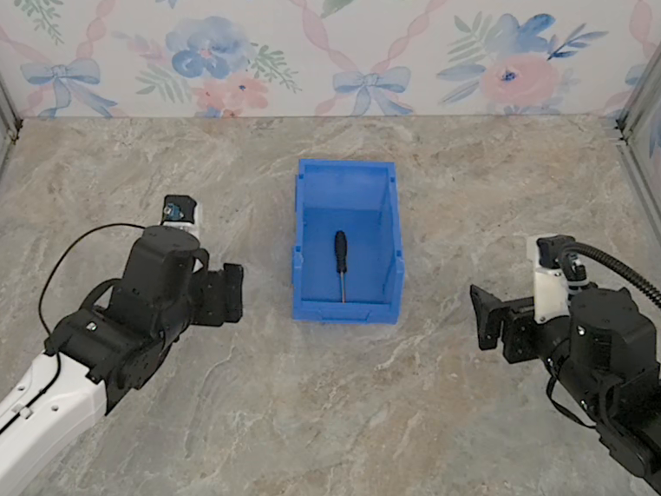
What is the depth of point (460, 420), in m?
0.881
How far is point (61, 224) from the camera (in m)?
1.082
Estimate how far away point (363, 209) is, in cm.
106.5
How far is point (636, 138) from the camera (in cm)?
125.0
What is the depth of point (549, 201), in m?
1.112
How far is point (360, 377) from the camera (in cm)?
91.6
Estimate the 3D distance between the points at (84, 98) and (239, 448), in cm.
70.7
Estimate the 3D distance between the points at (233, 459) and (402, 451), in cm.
22.3
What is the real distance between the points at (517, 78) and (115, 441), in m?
0.904
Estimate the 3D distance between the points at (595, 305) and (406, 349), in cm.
38.9
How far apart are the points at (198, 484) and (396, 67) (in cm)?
75.4
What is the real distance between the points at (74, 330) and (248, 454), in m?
0.385
